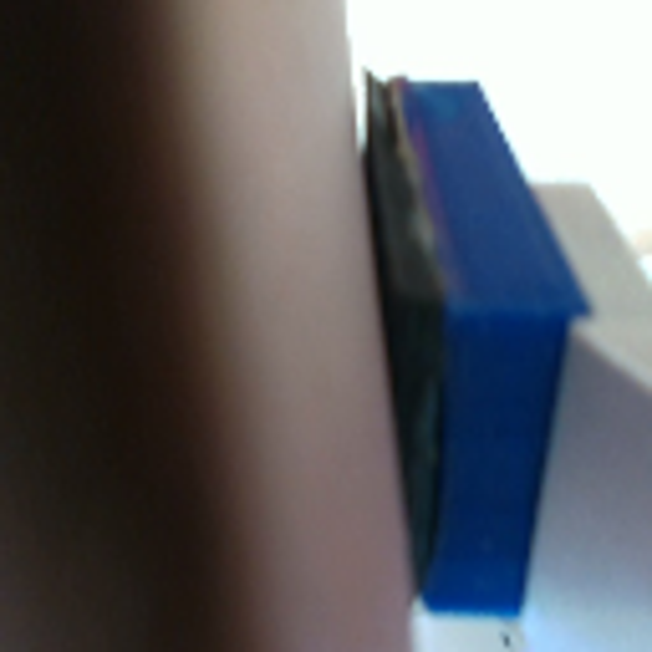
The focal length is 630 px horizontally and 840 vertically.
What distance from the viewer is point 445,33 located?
1.015 feet

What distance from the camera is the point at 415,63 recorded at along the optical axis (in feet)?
1.035

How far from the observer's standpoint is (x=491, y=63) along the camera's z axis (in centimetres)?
31.6

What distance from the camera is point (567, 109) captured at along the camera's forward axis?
1.076 ft

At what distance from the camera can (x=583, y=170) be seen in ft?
1.123

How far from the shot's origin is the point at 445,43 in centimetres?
31.1
